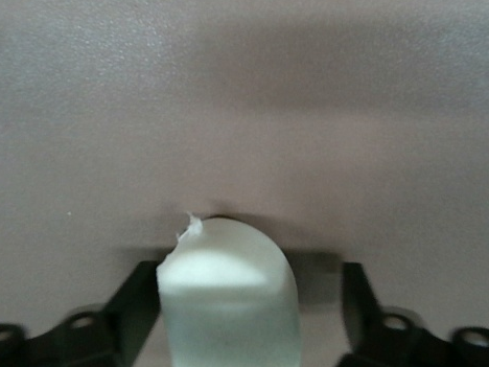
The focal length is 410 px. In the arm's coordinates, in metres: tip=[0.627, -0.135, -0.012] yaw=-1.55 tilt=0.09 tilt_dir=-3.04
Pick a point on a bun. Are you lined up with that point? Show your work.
Bun: pixel (231, 304)
Where the gripper would land: (249, 293)
Error right in the picture ≈ -0.003 m
Error up in the picture ≈ 0.018 m, after correcting for the viewing angle (in raw pixels, the point is below the landing spot)
Picture right, in the arm's axes = (cos(yaw), sin(yaw)) = (cos(-1.55), sin(-1.55)) = (0.021, -1.000)
Picture up, in the arm's axes = (-sin(yaw), cos(yaw)) = (1.000, 0.021)
Move = error right * picture right + error up * picture up = -0.003 * (0.021, -1.000) + 0.018 * (1.000, 0.021) = (0.018, 0.003) m
Target = tip + move = (0.627, -0.135) + (0.018, 0.003) = (0.645, -0.132) m
Length of the move = sqrt(0.018^2 + 0.003^2) = 0.018 m
Lined up (within 0.02 m)? 0.018 < 0.02, so yes
